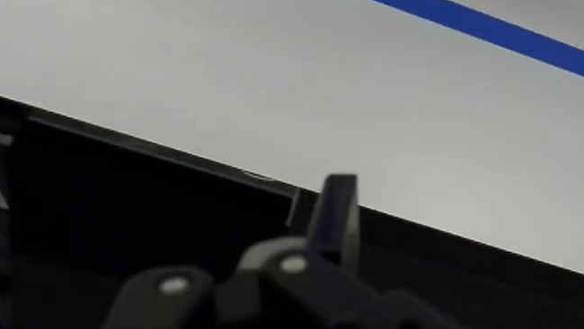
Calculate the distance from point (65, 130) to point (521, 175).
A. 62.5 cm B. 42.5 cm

A

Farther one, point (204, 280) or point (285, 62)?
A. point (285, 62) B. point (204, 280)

A

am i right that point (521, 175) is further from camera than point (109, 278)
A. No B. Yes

A

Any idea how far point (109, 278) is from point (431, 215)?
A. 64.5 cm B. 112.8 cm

A

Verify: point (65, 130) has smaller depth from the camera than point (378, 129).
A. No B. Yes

A

